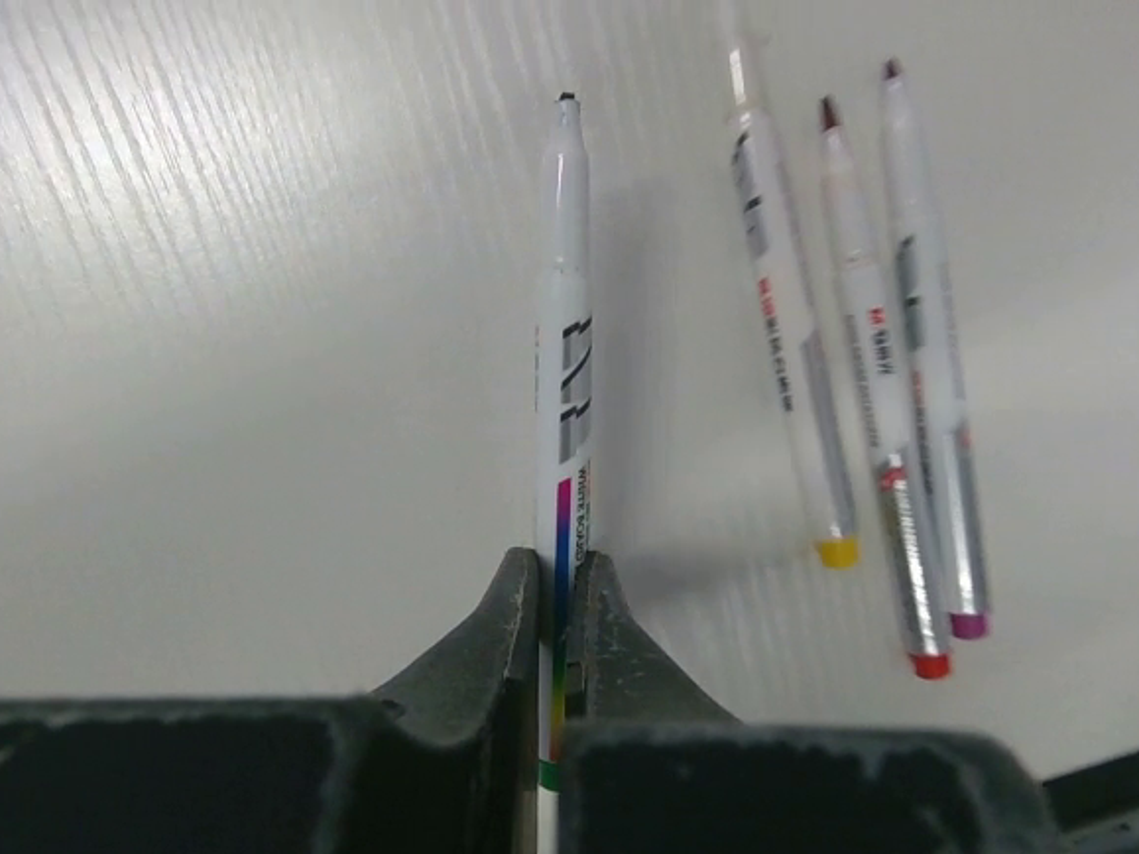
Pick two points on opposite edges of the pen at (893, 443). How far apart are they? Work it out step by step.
Physical size ≈ 13.5 cm
Opposite edges: (829, 100), (937, 678)
Size in the image = √((937 − 829)² + (678 − 100)²) = 588 px
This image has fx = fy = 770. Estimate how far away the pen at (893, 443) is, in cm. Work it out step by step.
Depth = focal length × physical size / size in the image = 770 × 13.5 / 588 = 17.7 cm
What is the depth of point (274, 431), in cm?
16.3
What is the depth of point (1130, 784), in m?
0.208
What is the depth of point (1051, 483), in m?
0.187
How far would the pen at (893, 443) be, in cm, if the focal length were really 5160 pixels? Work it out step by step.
Depth = focal length × physical size / size in the image = 5160 × 13.5 / 588 = 118.5 cm
